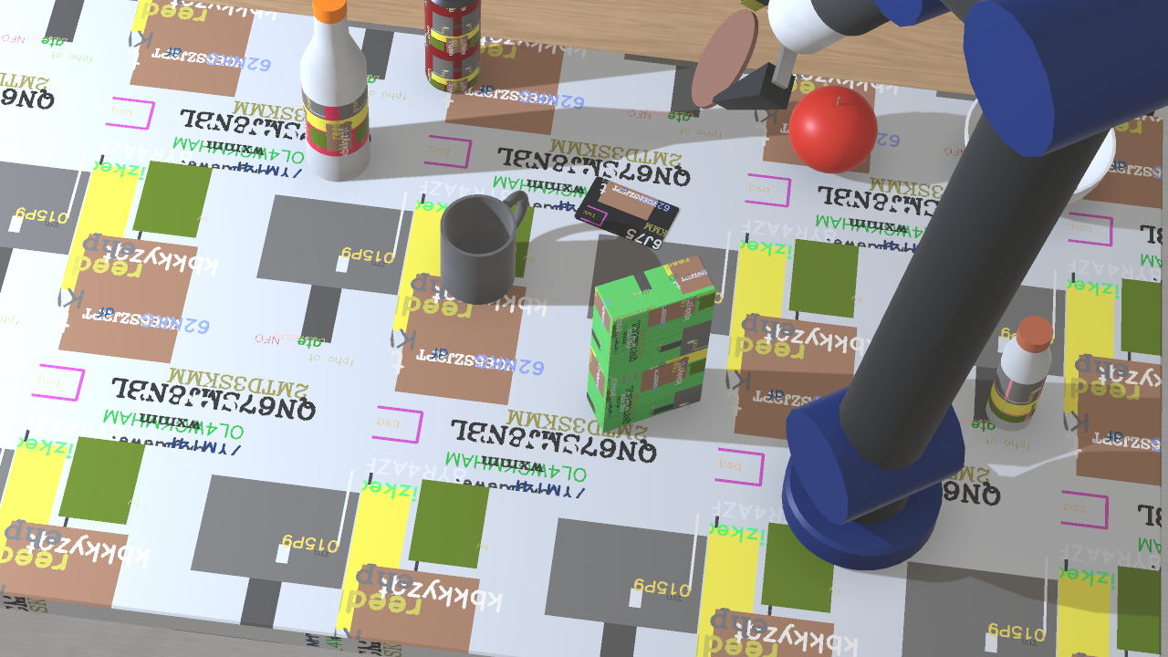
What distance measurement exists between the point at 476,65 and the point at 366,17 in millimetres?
404

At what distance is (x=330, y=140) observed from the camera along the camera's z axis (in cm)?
250.7

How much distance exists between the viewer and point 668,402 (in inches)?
95.39

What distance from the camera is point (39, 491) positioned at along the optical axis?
7.764 ft

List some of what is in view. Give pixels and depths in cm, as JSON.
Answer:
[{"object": "card", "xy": [627, 213], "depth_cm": 255.3}, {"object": "mug", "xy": [480, 246], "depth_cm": 252.2}]

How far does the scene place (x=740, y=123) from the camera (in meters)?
2.618

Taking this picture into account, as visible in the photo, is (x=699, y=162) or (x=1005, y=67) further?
(x=699, y=162)

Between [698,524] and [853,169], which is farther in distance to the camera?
[853,169]

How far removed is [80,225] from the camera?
2.521 m

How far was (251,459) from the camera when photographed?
2.392m

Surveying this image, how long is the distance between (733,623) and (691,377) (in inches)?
8.87

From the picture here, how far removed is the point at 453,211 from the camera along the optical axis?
8.085 ft

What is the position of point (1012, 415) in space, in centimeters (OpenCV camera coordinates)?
(38.1, 7.7, 241.8)

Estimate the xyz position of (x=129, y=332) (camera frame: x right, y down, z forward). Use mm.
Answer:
(-411, 4, 2459)

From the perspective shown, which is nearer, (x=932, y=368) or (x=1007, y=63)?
(x=1007, y=63)

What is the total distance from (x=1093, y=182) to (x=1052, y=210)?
69.6cm

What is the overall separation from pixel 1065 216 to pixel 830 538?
446mm

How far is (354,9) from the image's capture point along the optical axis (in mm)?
2967
